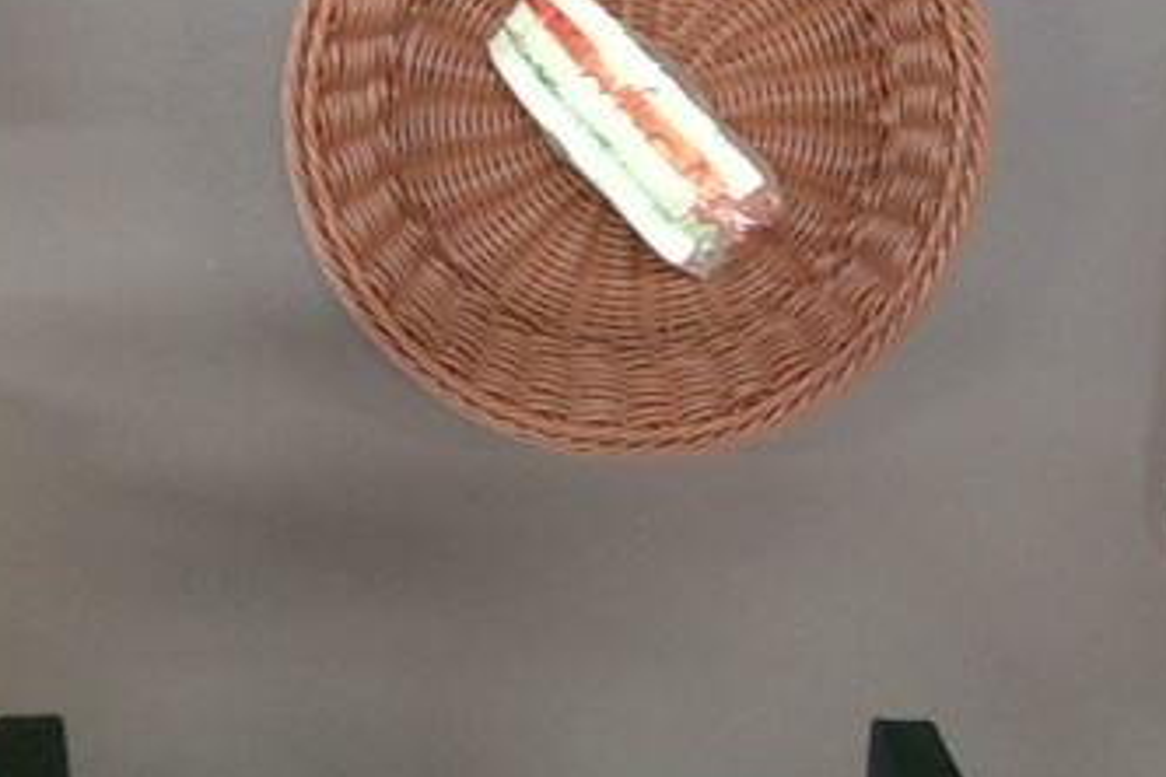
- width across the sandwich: 0.051 m.
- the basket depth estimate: 0.622 m.
